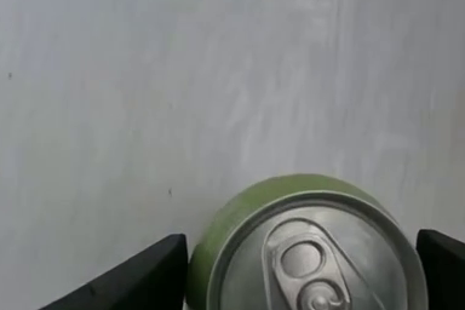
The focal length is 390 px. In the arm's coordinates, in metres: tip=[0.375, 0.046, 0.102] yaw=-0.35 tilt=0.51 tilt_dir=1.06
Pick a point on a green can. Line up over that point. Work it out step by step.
Green can: at (306, 293)
Where the gripper would land: (298, 257)
Error right in the picture ≈ -0.001 m
Error up in the picture ≈ -0.008 m
Picture right, in the arm's axes = (cos(yaw), sin(yaw)) = (cos(-0.35), sin(-0.35)) = (0.939, -0.343)
Picture up, in the arm's axes = (-sin(yaw), cos(yaw)) = (0.343, 0.939)
Move = error right × picture right + error up × picture up = -0.001 × (0.939, -0.343) + (-0.008) × (0.343, 0.939) = (-0.004, -0.007) m
Goal = tip + move = (0.375, 0.046) + (-0.004, -0.007) = (0.371, 0.039) m
Length of the move = √((-0.004)² + (-0.007)²) = 0.008 m
Lined up already (within 0.02 m)? 0.008 < 0.02, so yes
